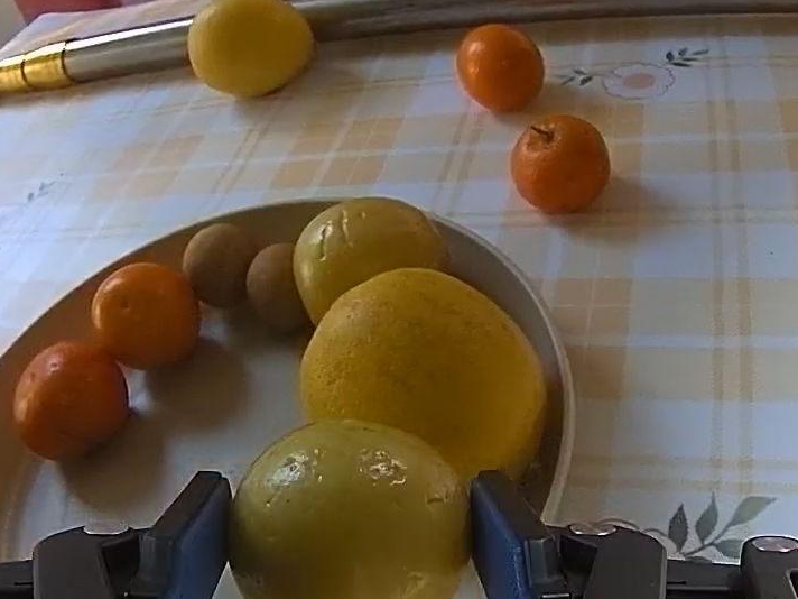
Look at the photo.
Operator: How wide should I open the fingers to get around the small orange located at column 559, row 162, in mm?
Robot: 35
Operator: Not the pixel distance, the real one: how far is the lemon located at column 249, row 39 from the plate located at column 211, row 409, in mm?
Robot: 209
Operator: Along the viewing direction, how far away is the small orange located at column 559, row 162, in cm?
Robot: 27.5
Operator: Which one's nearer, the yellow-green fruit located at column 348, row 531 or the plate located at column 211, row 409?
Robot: yellow-green fruit
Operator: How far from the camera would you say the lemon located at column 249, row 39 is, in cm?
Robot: 39.5
